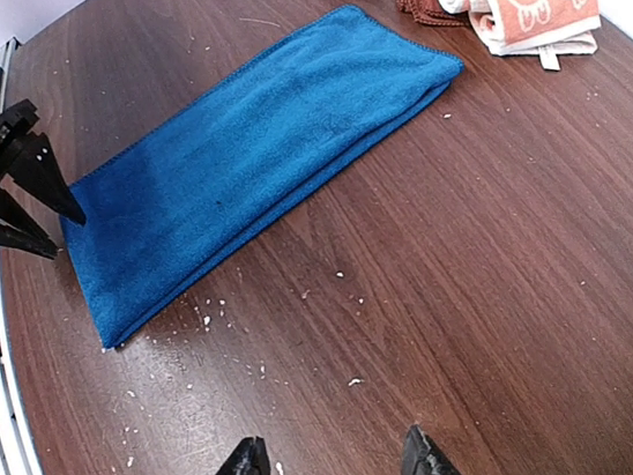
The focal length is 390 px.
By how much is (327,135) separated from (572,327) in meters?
0.213

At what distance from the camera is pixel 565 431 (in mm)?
179

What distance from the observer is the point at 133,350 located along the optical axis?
24.2 cm

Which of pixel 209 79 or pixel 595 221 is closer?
pixel 595 221

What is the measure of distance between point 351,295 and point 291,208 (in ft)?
0.242

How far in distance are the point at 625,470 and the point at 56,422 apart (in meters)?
0.394

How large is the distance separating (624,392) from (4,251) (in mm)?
525

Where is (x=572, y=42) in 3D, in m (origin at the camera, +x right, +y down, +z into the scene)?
(0.242, -0.189, 0.287)

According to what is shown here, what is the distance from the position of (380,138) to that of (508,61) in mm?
155

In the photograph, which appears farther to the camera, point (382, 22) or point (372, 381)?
point (382, 22)

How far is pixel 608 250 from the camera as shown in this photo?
0.220 meters

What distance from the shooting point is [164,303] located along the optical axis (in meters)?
0.249

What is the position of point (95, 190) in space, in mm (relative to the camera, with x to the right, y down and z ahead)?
(-188, -41, 295)

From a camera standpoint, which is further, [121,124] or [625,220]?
[121,124]

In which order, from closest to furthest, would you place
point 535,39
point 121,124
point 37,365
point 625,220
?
point 625,220
point 37,365
point 535,39
point 121,124

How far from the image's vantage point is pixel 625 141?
0.827ft

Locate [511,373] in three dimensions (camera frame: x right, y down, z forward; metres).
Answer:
(0.114, 0.080, 0.201)

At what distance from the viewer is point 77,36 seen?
45.1 centimetres

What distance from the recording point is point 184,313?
0.248m

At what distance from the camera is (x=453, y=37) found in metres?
0.323

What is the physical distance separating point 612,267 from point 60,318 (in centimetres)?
41.1

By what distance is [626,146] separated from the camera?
0.821 ft

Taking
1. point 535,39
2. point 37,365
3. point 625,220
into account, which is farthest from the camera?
point 535,39
